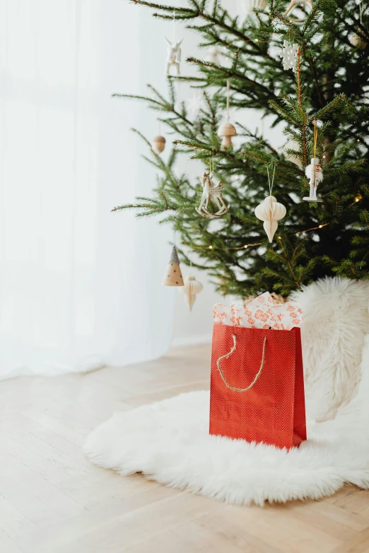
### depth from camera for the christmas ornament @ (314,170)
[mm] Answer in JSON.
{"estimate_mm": 1544}

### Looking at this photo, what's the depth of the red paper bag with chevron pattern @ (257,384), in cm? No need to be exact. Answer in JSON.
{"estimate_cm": 159}

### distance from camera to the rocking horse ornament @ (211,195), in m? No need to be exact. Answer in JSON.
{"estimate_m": 1.76}

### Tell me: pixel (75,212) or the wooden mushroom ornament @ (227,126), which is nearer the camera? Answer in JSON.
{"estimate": "wooden mushroom ornament @ (227,126)"}

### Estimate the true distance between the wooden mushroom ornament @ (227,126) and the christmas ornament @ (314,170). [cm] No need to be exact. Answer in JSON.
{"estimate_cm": 32}

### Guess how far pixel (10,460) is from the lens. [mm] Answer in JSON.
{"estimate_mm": 1591}

